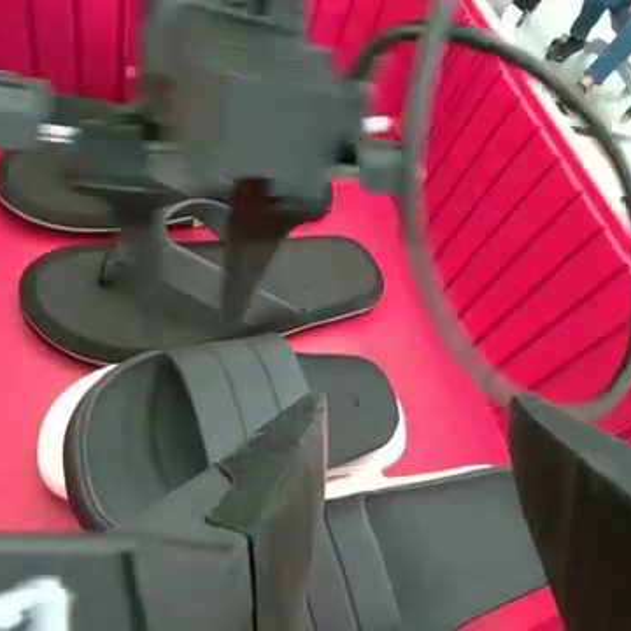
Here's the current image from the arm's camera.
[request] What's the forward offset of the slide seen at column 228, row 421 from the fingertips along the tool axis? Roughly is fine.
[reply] 0.18m
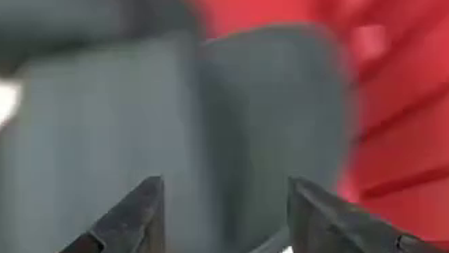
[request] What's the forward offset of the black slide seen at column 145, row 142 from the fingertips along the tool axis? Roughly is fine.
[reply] 0.07m
